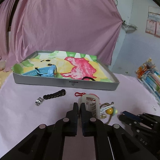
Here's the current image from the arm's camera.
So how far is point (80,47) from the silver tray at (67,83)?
~35.4 inches

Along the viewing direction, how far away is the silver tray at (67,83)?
~7.8 inches

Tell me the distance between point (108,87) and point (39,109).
~8.3 inches

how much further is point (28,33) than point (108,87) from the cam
~14.5 inches

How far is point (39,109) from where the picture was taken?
~5.3 inches

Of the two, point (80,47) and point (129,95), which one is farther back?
point (80,47)

